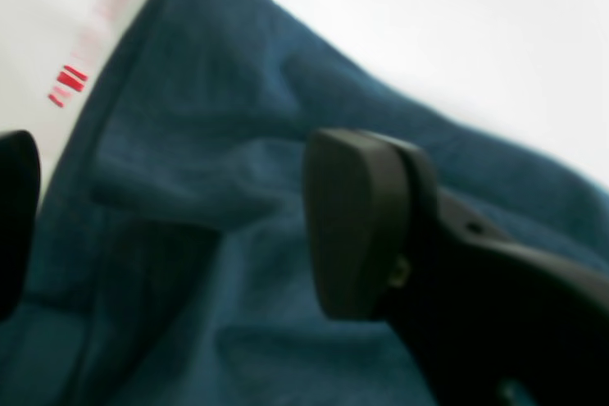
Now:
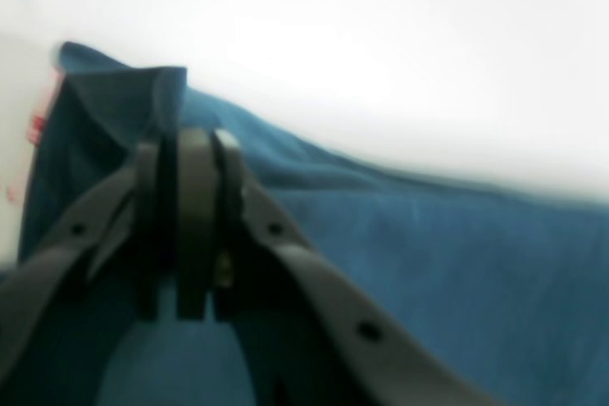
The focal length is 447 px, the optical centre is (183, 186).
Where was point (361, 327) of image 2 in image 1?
on the gripper
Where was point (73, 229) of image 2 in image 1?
on the gripper
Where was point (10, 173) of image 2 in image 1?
hidden
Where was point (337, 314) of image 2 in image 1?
on the gripper
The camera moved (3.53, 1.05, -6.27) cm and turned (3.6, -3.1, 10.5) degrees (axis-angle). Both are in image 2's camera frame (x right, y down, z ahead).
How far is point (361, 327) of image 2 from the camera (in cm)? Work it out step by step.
Same point in image 1: it moves with the camera, so can't triangulate
Estimated depth ≈ 6.5 cm
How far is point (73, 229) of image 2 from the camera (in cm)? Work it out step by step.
Same point in image 1: it moves with the camera, so can't triangulate
Estimated depth ≈ 8.7 cm
